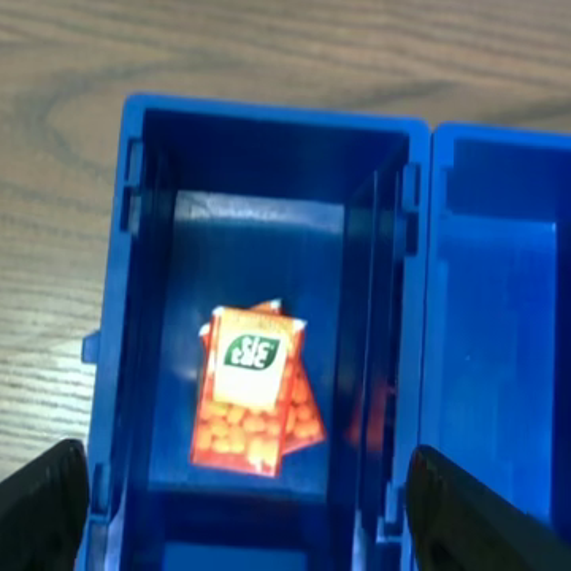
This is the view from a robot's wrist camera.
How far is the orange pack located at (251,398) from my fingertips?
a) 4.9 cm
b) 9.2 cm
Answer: b) 9.2 cm
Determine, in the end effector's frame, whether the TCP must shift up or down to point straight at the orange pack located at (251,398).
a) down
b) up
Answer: a) down
